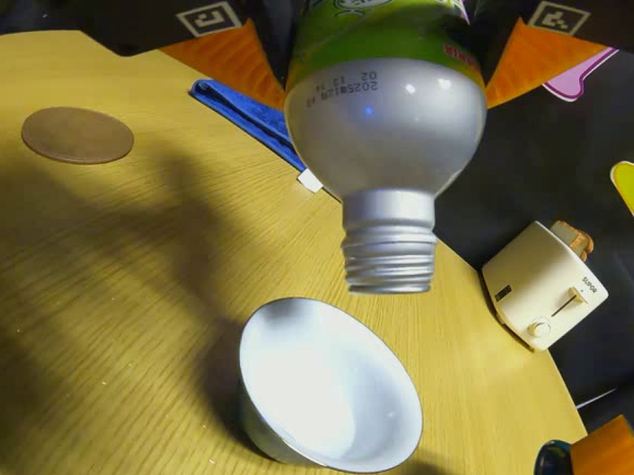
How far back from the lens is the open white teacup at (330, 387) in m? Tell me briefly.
Looks like 0.140m.

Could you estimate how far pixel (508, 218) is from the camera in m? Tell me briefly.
About 0.549m from the camera.

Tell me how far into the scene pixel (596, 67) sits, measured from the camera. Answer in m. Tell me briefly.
It's about 0.328m away.

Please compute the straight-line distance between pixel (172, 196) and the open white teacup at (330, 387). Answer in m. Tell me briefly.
It's about 0.191m.

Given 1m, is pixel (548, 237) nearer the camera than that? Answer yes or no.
yes

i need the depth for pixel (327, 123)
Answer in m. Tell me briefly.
Roughly 0.090m from the viewpoint.

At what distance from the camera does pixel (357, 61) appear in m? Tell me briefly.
Looks like 0.082m.

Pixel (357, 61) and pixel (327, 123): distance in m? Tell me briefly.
I'd say 0.021m.

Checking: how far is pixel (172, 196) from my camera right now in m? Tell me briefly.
0.249m from the camera.

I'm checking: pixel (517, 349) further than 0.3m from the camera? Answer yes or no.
yes

